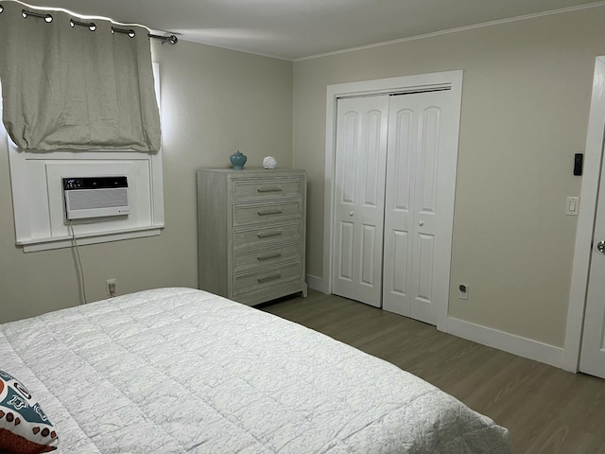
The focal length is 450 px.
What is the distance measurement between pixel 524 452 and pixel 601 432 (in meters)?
0.52

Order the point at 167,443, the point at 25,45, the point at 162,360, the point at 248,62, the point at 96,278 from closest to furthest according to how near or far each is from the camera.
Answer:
1. the point at 167,443
2. the point at 162,360
3. the point at 25,45
4. the point at 96,278
5. the point at 248,62

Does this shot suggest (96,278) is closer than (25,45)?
No

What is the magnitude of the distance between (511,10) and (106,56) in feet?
9.13

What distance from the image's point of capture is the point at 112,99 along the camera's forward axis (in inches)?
129

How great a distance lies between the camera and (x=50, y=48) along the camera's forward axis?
2965 mm

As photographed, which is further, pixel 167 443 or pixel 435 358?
pixel 435 358

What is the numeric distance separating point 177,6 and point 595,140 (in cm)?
277

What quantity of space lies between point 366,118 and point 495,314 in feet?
6.55

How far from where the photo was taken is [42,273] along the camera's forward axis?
316 cm

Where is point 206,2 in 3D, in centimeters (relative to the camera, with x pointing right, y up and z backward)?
(-60, 140, -280)

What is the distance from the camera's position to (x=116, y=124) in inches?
131

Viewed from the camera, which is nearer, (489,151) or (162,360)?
(162,360)

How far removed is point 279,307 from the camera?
13.8 feet

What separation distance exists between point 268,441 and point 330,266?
132 inches

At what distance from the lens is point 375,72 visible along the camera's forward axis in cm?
394

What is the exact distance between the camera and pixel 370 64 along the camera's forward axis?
3979 millimetres

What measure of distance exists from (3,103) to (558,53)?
3.56 m

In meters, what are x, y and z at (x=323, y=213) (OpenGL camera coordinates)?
(0.22, 0.14, -4.56)

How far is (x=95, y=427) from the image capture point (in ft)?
4.30

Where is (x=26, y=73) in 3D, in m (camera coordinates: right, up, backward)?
(-1.78, 0.99, -2.90)

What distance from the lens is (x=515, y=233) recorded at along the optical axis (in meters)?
3.22

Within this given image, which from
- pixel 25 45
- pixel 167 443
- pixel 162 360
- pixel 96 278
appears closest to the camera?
pixel 167 443
